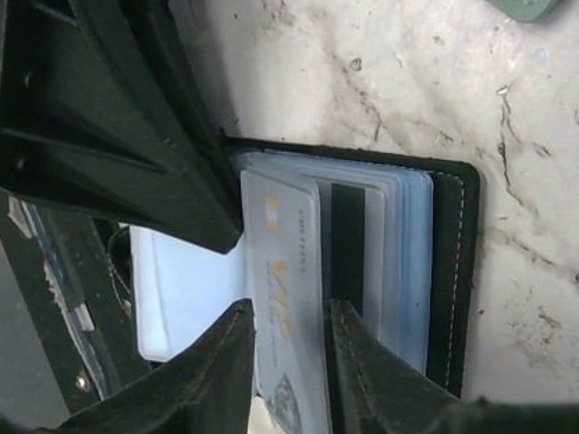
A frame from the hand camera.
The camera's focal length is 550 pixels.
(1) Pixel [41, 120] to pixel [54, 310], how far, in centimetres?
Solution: 20.8 centimeters
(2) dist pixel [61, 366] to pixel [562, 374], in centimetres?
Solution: 31.7 centimeters
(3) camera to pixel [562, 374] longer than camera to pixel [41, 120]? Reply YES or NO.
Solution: NO
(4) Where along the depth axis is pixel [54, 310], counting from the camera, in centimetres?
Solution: 34.4 centimeters
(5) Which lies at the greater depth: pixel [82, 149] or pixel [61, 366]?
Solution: pixel [61, 366]
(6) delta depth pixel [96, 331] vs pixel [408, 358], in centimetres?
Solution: 16.6 centimeters
